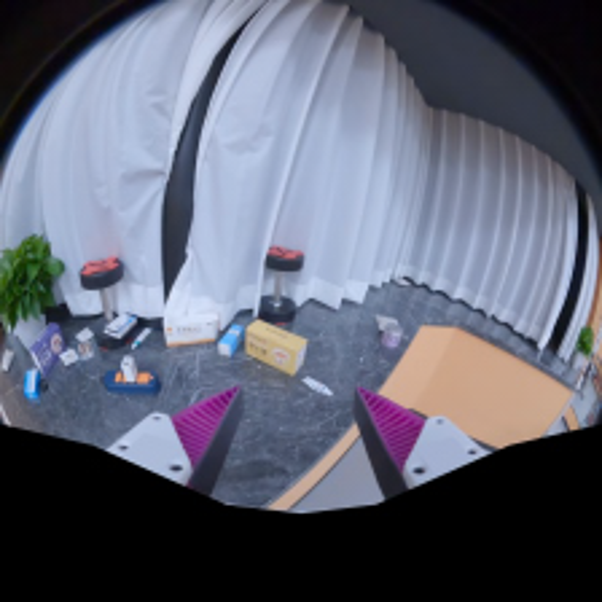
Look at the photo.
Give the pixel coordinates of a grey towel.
I don't see any grey towel in this image.

Tell me the distance from the viewpoint to point (x=114, y=291). Give it in cm. Reply in plain English.
That's 61.4 centimetres.

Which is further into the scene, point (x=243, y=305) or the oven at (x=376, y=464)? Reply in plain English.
No oven in view, so I can't say.

